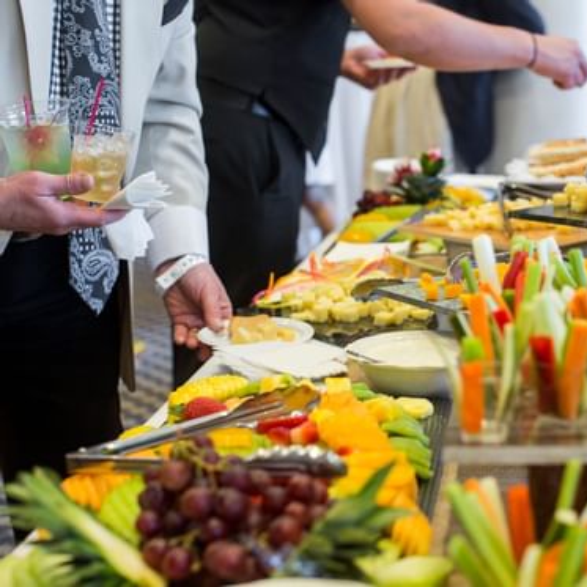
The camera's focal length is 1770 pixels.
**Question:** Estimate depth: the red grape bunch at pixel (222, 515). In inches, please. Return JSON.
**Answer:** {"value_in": 57.3}

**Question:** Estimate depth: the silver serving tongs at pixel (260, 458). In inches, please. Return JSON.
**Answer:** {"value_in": 61.9}

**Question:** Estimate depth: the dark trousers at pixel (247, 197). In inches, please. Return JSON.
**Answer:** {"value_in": 125.5}

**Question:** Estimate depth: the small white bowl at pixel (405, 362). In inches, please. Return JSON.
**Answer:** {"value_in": 81.9}

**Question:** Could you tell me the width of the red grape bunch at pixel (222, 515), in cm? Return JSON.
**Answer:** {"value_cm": 15.7}

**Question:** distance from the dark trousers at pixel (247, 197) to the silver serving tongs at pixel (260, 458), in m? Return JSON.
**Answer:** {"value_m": 1.659}

